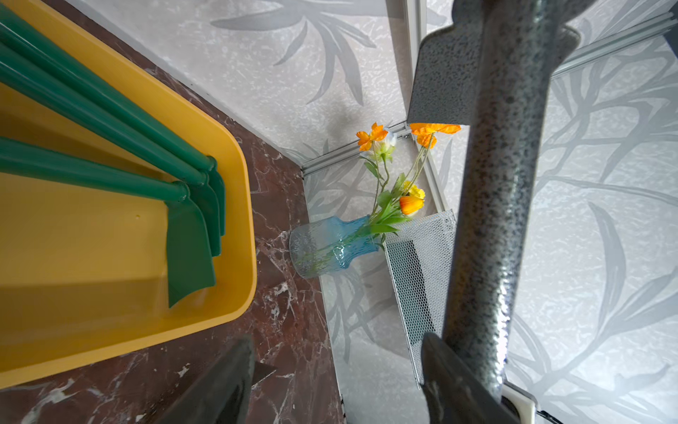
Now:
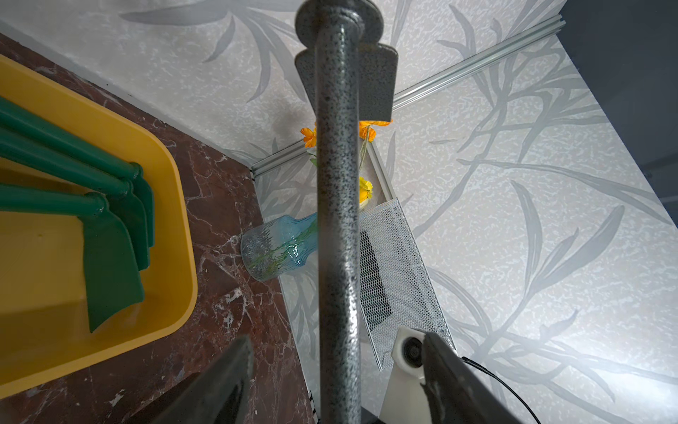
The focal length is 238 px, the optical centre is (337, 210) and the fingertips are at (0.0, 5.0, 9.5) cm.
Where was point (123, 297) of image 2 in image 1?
[197, 279]
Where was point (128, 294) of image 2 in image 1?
[201, 278]
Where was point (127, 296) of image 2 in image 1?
[201, 279]
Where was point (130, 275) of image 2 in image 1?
[205, 260]
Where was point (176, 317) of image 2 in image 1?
[239, 304]
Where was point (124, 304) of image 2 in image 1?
[198, 286]
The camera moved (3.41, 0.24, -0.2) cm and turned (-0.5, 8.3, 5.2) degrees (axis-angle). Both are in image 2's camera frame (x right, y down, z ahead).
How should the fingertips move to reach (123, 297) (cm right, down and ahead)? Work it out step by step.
In image 1: (197, 279)
Lens distortion: small
Corrected for the turn = (197, 279) rotated by (0.5, -8.3, -5.2) degrees = (154, 299)
Shift in x = 154 - 123 = 31 px
Pixels from centre = 154 - 337 = -183 px
Depth = (focal length × move right - pixels from centre × move ahead) / shift = (238 × 3.41 - (-183) × (-0.2)) / 31 = (811.58 - 36.6) / 31 = 774.98 / 31 = 25.0 cm
Right of the camera ≈ -22.6 cm
Down from the camera ≈ 8.5 cm
From the fingertips = (right, down, depth) - fingertips = (-22.6, 8.5, 25.0) - (0.0, 5.0, 9.5) = (-22.6, 3.5, 15.5) cm
If I closed now, would that point be between the fingertips? no
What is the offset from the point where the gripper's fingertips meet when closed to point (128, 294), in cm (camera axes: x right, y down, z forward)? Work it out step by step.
In image 1: (201, 278)
Lens distortion: small
Corrected for the turn = (201, 278) rotated by (0.5, -8.3, -5.2) degrees = (159, 297)
Shift in x = 159 - 128 = 31 px
Pixels from centre = 159 - 337 = -178 px
Depth = (focal length × move right - pixels from centre × move ahead) / shift = (238 × 3.41 - (-178) × (-0.2)) / 31 = (811.58 - 35.6) / 31 = 775.98 / 31 = 25.0 cm
Right of the camera ≈ -22.1 cm
Down from the camera ≈ 8.3 cm
From the fingertips = (right, down, depth) - fingertips = (-22.1, 8.3, 25.0) - (0.0, 5.0, 9.5) = (-22.1, 3.3, 15.5) cm
If I closed now, would that point be between the fingertips? no
